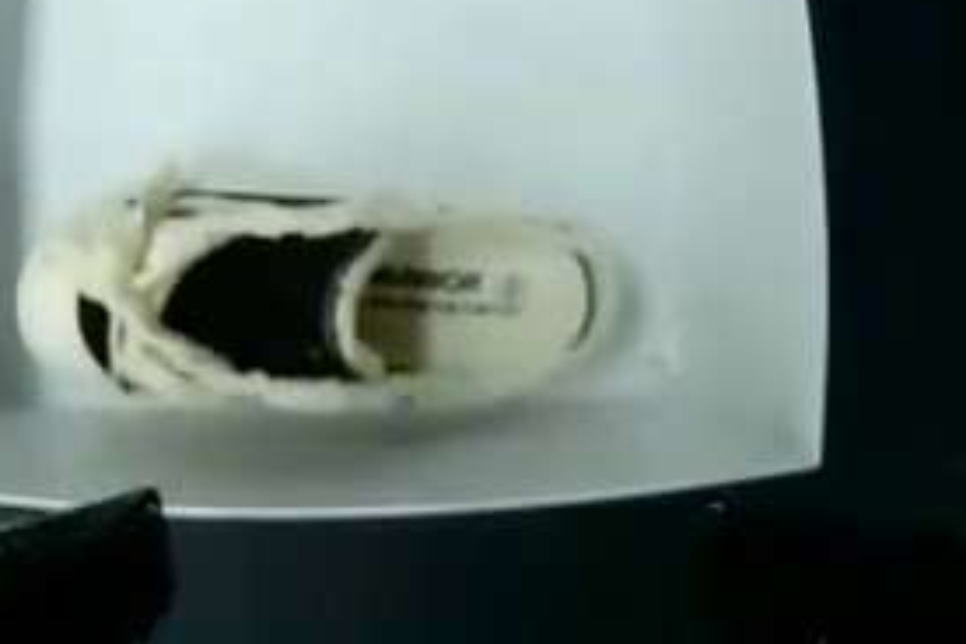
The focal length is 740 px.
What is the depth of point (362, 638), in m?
0.345
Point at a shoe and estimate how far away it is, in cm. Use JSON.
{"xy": [313, 306], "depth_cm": 27.5}
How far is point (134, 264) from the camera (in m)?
0.261
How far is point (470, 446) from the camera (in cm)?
26.9
